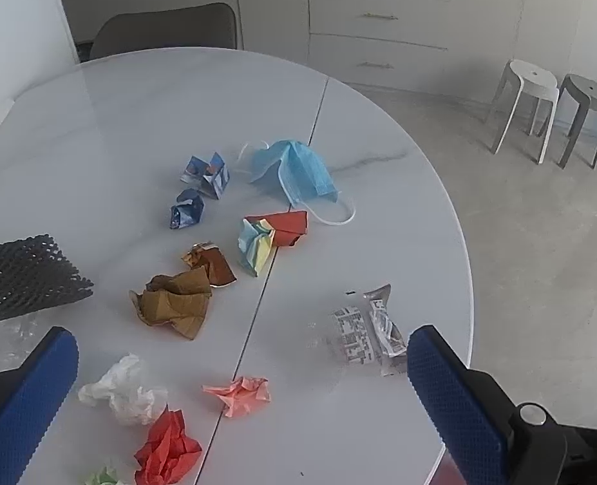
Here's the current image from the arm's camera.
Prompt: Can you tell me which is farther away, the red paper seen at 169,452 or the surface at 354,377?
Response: surface at 354,377

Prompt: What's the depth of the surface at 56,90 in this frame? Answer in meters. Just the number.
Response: 0.82

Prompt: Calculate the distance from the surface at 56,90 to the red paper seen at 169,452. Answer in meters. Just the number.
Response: 0.92

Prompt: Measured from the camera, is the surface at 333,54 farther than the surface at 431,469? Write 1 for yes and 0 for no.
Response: 1

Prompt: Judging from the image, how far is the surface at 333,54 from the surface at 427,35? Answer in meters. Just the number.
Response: 0.56

